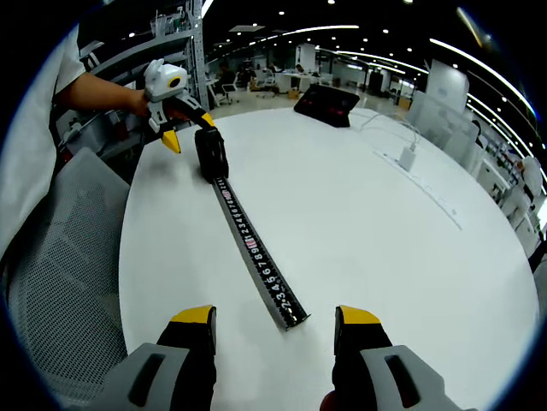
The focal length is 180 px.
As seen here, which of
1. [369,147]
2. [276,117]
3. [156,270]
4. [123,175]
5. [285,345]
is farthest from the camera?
[123,175]

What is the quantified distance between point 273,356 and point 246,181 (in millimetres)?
251

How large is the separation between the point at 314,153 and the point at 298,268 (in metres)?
0.252

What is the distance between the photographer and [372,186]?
27.9 centimetres

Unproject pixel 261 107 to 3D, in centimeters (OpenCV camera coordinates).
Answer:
(-26.9, -205.7, 294.7)

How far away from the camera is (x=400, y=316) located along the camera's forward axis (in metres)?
0.141

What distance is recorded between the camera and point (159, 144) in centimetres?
45.3

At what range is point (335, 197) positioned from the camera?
0.844 ft

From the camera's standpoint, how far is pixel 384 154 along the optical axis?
36.1 centimetres

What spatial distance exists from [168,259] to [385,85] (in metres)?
6.468

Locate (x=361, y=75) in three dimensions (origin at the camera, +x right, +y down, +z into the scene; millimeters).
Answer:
(2610, -4352, 3843)

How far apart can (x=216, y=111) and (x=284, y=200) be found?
353.4 centimetres

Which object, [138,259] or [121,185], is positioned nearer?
[138,259]

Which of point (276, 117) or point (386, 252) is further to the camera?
point (276, 117)

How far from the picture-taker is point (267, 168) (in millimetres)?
318

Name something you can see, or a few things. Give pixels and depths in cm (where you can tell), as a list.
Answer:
- cable (409, 158)
- black tape measure case (208, 151): 26.9 cm

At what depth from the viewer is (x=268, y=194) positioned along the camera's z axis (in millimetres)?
266

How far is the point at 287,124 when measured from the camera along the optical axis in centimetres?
48.4
